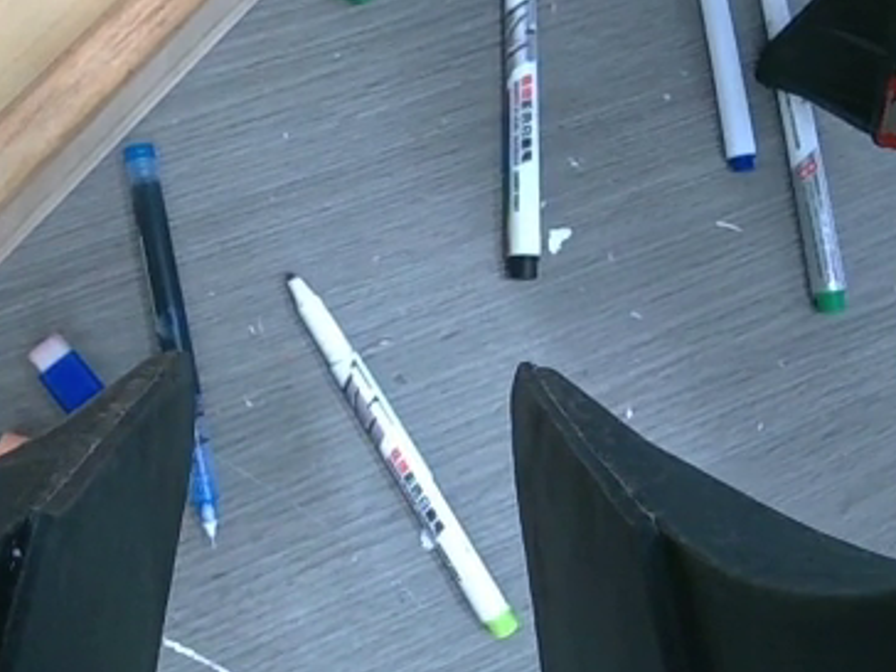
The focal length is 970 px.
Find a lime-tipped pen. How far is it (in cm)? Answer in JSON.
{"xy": [400, 459], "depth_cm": 29.7}
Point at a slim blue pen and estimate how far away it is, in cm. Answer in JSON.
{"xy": [166, 304], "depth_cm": 29.1}
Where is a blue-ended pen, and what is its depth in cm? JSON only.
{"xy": [722, 57], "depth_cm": 34.1}
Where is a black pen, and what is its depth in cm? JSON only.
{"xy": [518, 70], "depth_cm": 32.2}
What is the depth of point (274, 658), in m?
0.29
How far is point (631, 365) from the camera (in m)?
0.33
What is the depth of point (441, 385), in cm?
31.2
